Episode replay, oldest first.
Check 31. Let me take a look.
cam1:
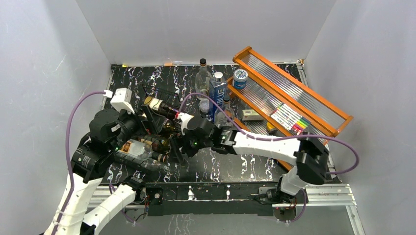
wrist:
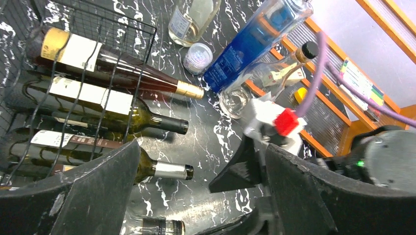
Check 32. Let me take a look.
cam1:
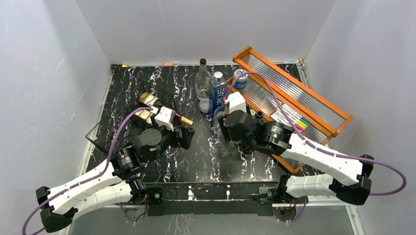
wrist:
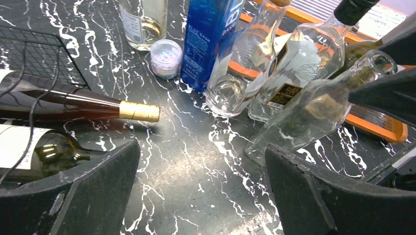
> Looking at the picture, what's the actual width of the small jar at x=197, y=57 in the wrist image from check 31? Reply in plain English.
About 75 mm.
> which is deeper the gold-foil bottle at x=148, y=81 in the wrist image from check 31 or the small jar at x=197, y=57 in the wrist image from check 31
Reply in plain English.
My answer is the small jar.
